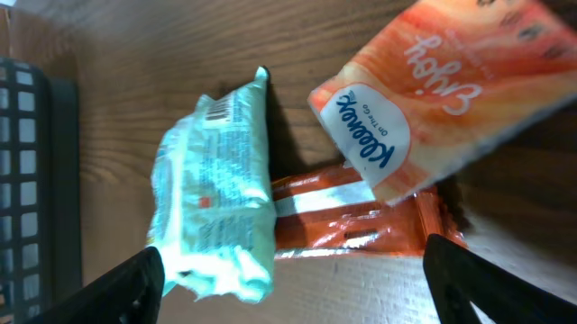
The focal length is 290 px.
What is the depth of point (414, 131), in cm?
9.3
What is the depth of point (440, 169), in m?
0.09
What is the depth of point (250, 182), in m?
0.14
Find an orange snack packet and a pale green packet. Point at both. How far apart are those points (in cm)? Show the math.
Orange snack packet: pixel (334, 221), depth ≈ 12.9 cm
Pale green packet: pixel (211, 233), depth ≈ 13.4 cm
Gap in the image plane ≈ 5.6 cm
Depth gap = 13.4 − 12.9 = 0.5 cm
Total distance = √(gap in the image plane² + depth gap²) = √(5.6² + 0.5²) = 5.6 cm
